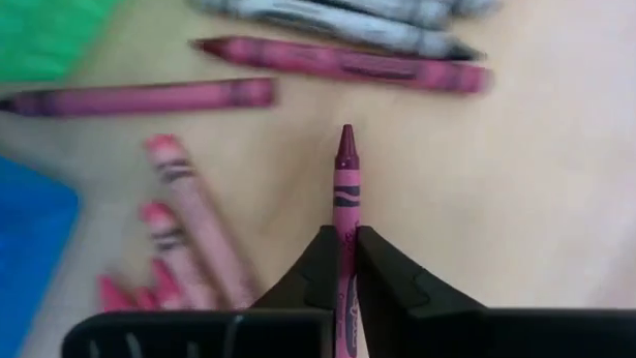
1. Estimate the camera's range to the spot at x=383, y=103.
11.1 cm
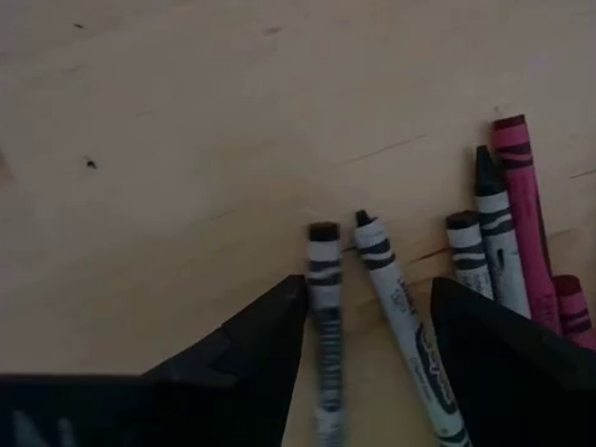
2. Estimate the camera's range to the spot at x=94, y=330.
10.8 cm
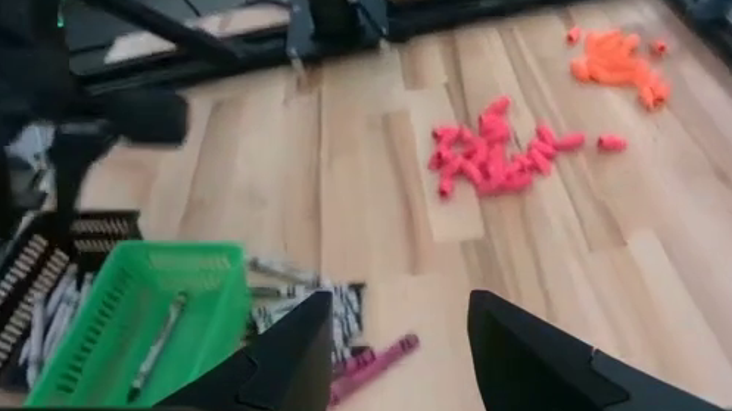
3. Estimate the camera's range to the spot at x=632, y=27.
51.9 cm
